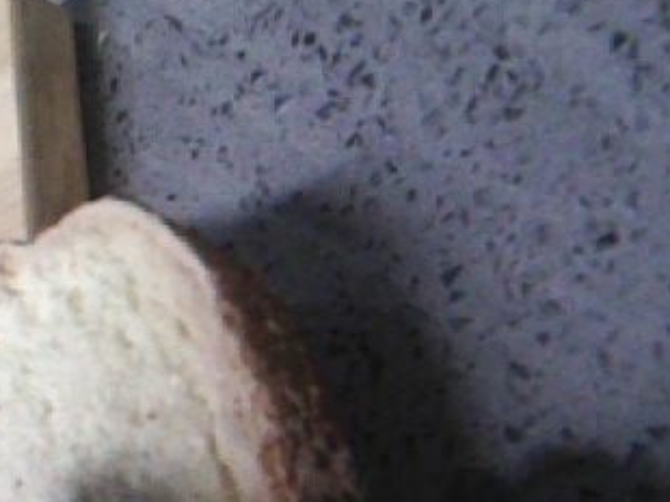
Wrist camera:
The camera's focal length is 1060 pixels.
The depth of the point at (630, 319) is 13 centimetres.
From the lens, the bread at (115, 431) is about 13 centimetres away.
The point at (141, 440) appears at a camera distance of 13 centimetres.
The point at (483, 3) lies at roughly 16 centimetres from the camera.
